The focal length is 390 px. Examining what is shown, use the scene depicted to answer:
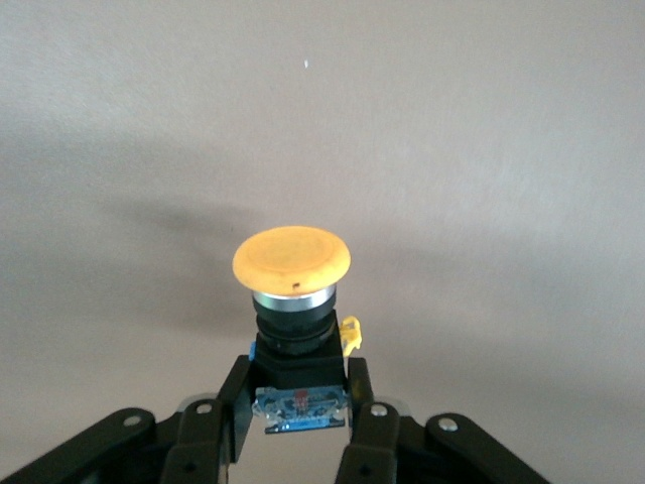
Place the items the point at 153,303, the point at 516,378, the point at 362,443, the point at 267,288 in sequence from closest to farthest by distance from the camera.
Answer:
the point at 362,443 < the point at 267,288 < the point at 153,303 < the point at 516,378

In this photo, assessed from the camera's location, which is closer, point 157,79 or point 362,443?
point 362,443

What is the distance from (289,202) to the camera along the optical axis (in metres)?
0.235

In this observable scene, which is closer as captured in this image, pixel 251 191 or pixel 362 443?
pixel 362 443

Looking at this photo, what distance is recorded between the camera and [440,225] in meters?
0.247

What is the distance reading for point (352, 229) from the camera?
0.794ft

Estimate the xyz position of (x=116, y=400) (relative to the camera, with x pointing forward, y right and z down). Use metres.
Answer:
(0.251, -0.136, 0.100)

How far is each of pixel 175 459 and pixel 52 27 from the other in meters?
0.230

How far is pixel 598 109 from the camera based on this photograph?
0.240 m

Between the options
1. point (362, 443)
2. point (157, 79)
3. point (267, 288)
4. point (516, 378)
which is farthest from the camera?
point (516, 378)

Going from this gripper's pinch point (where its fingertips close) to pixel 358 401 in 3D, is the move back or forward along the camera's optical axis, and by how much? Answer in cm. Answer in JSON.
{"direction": "back", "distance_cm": 3.8}

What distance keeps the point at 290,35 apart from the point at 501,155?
0.473 feet

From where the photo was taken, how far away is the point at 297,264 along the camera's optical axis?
122mm

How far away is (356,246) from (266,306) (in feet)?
0.414

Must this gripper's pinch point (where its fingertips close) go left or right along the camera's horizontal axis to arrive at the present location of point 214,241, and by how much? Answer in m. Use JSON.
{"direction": "left", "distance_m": 0.057}

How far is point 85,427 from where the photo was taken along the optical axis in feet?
0.829

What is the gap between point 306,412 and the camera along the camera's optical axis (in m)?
0.148

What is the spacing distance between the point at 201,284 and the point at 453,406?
0.192 metres

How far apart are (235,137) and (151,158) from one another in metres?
0.049

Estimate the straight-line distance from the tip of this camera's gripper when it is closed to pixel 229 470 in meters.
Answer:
0.151

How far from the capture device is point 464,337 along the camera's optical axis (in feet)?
0.865

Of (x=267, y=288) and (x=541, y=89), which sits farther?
(x=541, y=89)

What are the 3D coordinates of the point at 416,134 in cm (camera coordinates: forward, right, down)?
(23.4, 5.5, -6.7)

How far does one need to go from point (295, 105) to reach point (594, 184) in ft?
0.645

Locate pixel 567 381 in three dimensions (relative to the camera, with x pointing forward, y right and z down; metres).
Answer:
(0.278, 0.174, 0.097)

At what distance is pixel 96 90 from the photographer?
0.699 ft

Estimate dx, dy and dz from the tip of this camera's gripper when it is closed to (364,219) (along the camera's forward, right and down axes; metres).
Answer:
(0.077, 0.034, -0.079)
